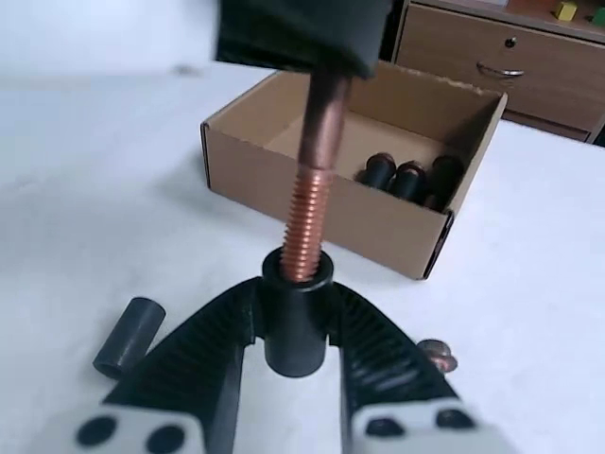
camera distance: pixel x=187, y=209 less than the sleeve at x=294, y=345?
No.
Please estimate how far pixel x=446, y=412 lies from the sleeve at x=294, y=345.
5cm.
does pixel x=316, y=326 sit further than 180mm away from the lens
No.
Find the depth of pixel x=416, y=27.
104cm.
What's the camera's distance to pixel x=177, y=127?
35cm.
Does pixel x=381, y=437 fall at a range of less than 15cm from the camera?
Yes.
